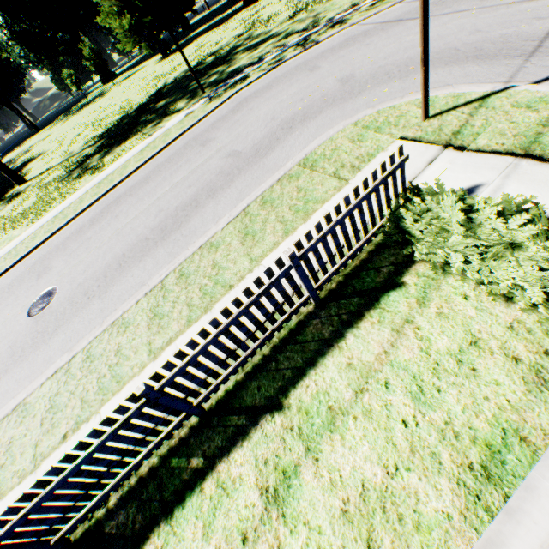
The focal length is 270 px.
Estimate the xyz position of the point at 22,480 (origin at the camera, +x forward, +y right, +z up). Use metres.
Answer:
(4.77, -4.37, -3.58)

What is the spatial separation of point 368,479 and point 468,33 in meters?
11.3

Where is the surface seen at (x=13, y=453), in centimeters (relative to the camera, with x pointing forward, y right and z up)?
(524, -499, -342)

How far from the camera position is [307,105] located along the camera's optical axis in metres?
9.45

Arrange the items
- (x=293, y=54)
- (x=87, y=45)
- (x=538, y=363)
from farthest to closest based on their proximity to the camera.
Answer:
(x=87, y=45), (x=293, y=54), (x=538, y=363)

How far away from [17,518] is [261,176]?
7816 millimetres

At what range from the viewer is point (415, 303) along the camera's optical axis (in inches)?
154

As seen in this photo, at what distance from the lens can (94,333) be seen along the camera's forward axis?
668 cm

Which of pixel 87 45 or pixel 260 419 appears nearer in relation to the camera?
pixel 260 419

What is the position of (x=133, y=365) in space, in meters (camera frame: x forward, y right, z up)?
(5.32, -2.73, -1.77)

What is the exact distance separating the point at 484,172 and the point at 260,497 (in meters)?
5.91

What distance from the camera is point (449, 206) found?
3818 millimetres

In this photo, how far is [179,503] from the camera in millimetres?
3613

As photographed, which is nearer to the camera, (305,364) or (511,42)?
(305,364)

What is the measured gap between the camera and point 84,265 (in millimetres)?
9172

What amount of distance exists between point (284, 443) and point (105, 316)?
5.68 metres

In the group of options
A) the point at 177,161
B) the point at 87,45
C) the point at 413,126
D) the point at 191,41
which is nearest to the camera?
the point at 413,126

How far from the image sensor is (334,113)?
8258 mm

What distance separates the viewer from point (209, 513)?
11.2ft

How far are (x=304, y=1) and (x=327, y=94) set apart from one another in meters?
19.4

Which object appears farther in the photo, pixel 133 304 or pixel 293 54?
pixel 293 54

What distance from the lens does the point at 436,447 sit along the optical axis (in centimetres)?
291

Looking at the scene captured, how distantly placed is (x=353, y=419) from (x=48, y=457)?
537 centimetres
